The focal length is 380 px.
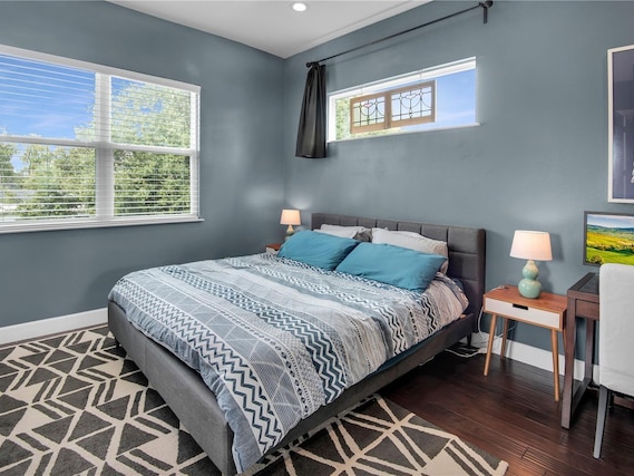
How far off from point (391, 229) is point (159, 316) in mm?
2177

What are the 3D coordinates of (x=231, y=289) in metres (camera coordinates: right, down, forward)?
(-0.57, 0.34, 2.56)

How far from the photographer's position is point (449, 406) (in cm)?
225

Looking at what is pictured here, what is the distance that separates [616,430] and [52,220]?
425cm

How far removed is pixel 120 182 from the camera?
12.0 ft

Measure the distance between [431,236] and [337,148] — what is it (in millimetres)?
1570

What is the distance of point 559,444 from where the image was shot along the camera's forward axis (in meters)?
1.91

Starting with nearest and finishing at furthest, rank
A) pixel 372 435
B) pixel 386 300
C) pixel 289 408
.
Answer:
pixel 289 408 < pixel 372 435 < pixel 386 300

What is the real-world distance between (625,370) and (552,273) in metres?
1.11

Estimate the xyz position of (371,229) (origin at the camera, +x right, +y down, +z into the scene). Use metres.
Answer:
(0.53, -0.09, 3.67)

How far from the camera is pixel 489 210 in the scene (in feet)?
9.86

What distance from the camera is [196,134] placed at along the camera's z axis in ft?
13.5

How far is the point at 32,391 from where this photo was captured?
7.87 ft

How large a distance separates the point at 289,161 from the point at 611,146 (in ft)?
11.0

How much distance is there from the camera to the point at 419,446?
189cm

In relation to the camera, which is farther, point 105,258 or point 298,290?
point 105,258

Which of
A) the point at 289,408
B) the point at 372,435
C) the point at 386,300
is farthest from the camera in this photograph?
the point at 386,300

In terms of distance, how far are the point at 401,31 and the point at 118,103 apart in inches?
106

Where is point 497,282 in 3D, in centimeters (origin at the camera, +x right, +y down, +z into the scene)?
(144, 35, 300)

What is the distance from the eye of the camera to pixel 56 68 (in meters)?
3.23

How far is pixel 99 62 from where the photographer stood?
11.2 ft

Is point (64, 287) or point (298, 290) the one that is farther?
point (64, 287)
